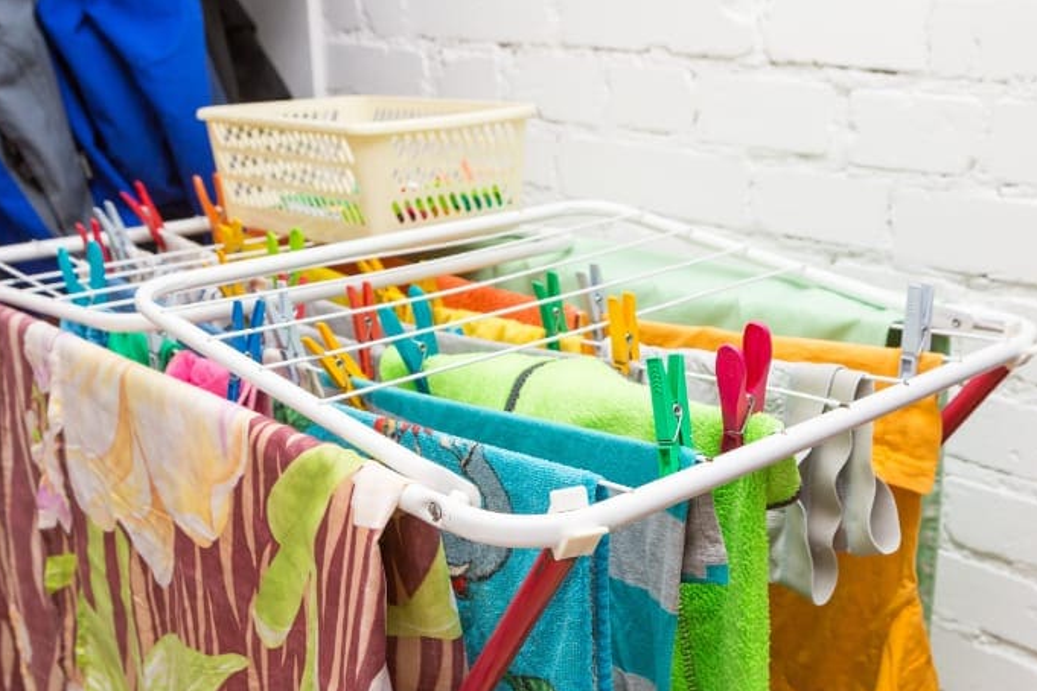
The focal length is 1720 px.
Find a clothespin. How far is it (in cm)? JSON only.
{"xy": [743, 381], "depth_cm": 109.1}
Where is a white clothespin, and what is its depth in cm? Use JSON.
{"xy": [915, 327], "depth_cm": 121.8}
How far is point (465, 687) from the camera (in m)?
1.11
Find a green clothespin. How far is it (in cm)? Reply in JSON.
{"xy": [669, 410], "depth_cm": 108.0}
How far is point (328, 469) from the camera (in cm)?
108.2
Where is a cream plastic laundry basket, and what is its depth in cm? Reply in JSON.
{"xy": [366, 163], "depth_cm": 152.2}
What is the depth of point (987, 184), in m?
1.48
